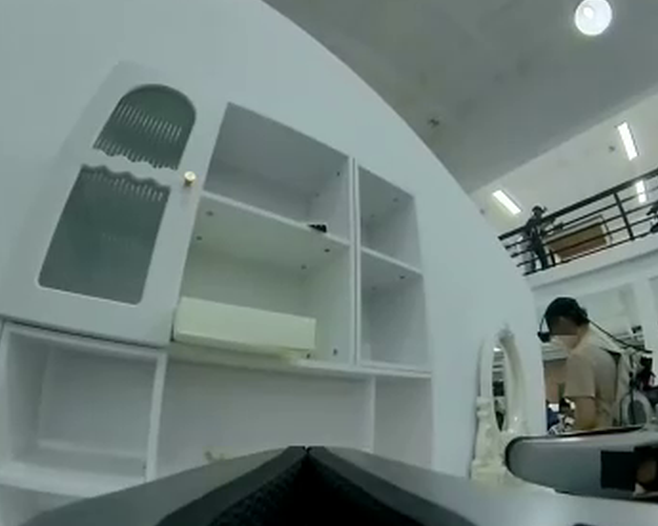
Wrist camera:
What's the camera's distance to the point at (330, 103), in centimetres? 136.9 cm
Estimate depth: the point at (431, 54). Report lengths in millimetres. 4049 mm
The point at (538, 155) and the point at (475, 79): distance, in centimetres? 190.3 cm
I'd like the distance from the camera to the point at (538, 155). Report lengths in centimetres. 488.9 cm
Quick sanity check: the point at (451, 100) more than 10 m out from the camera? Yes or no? no
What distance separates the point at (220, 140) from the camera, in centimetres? 77.9 cm
